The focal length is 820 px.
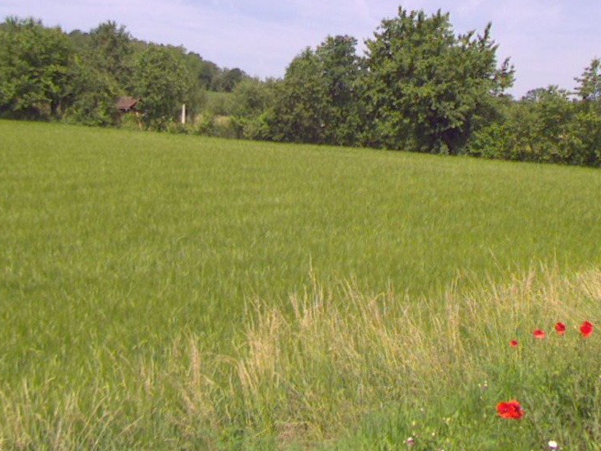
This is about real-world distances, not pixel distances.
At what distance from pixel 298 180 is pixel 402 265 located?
40.8 feet

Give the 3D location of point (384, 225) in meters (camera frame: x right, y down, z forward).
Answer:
(1.79, -0.02, 17.57)

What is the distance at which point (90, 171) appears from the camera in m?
24.9

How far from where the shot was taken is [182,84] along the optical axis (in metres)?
56.6

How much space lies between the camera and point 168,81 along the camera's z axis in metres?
55.4

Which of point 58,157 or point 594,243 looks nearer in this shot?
point 594,243

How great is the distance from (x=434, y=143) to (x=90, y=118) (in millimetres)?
24878

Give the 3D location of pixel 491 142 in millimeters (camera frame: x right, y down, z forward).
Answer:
(11754, -4991, 50640)

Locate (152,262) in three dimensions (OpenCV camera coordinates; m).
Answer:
(-2.30, 0.55, 12.67)

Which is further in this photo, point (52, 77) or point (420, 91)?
point (52, 77)

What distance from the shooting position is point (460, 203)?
2265cm

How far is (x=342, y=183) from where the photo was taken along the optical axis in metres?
25.7

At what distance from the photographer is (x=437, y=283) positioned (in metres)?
12.0

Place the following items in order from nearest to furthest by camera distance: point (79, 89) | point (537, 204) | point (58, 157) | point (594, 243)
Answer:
point (594, 243) → point (537, 204) → point (58, 157) → point (79, 89)

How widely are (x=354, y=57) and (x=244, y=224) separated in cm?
3778

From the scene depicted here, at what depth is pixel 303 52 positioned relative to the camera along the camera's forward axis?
5475cm

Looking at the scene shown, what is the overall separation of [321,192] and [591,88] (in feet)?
108

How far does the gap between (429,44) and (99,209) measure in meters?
35.7

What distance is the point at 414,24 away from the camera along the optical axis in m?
51.3

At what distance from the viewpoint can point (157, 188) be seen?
2193 centimetres

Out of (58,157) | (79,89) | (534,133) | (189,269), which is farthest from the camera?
(79,89)

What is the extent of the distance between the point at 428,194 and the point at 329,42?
3185 centimetres
